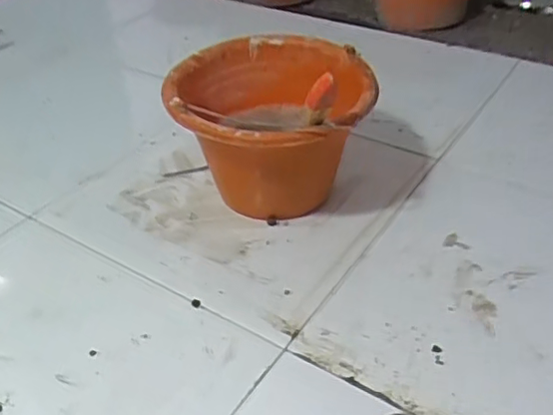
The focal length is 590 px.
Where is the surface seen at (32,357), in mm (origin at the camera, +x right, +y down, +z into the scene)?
(-251, 154, 608)

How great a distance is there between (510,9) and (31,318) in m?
1.804

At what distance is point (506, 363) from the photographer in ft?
1.907

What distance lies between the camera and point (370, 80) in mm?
742

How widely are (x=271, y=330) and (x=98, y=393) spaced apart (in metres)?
0.181

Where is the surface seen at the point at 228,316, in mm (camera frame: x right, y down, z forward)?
(-52, 118, 640)

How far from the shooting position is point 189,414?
0.552 metres

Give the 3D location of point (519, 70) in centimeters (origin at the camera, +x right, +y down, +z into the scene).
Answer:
(47.4, -26.8, 115.5)

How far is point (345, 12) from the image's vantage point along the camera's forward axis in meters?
1.980

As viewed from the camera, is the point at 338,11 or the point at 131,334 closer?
the point at 131,334

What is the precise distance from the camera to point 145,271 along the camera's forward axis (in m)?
0.702

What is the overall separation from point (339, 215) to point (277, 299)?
0.174 metres

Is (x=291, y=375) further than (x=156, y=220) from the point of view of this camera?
No

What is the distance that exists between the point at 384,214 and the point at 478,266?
0.485 feet

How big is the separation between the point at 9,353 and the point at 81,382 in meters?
0.096

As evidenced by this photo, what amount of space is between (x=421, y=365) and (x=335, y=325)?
0.094 meters

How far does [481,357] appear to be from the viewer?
0.588 meters

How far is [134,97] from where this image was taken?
1113 millimetres

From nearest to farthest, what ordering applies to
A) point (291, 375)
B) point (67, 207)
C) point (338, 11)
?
point (291, 375) → point (67, 207) → point (338, 11)

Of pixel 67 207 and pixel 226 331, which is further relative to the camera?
pixel 67 207

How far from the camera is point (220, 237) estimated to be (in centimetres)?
74.7

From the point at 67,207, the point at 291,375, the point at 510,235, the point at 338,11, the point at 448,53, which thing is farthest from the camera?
the point at 338,11

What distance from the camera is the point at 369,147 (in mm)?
904
